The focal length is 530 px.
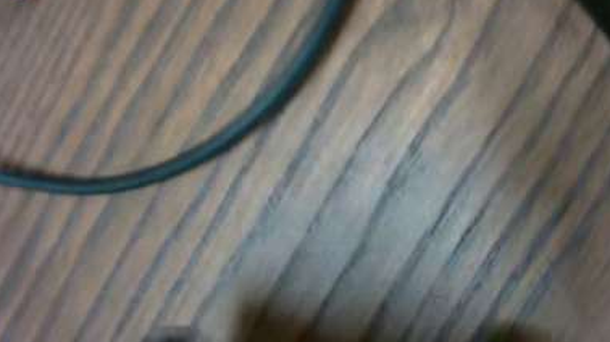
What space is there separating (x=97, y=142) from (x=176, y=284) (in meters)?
0.04

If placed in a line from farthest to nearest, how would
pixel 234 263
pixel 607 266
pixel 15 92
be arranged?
pixel 15 92 > pixel 234 263 > pixel 607 266

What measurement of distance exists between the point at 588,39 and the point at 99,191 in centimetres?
11.2

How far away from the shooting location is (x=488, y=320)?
0.10m

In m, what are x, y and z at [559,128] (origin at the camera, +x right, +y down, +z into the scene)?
(0.048, -0.008, 0.096)

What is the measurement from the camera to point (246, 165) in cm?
11.7

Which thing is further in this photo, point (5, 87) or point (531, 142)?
point (5, 87)

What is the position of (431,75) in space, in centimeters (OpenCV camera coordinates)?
(2.6, -2.0, 10.5)

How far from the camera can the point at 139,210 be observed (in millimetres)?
126

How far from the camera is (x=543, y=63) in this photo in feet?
0.32

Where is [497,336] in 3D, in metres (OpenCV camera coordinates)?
(0.037, 0.032, 0.098)

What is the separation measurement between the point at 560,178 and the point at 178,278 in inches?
3.32

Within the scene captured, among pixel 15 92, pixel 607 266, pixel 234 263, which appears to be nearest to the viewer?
pixel 607 266

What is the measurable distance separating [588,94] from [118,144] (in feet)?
0.34

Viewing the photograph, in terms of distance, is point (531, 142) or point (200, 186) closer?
point (531, 142)

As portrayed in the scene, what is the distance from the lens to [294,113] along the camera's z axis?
114mm

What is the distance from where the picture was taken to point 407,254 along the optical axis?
0.10 m

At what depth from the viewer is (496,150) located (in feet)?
0.33

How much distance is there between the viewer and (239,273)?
0.382 ft

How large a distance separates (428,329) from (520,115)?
0.150 feet

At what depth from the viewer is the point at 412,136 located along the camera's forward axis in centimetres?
10.5

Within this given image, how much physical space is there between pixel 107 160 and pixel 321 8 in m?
0.06

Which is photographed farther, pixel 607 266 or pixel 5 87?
pixel 5 87
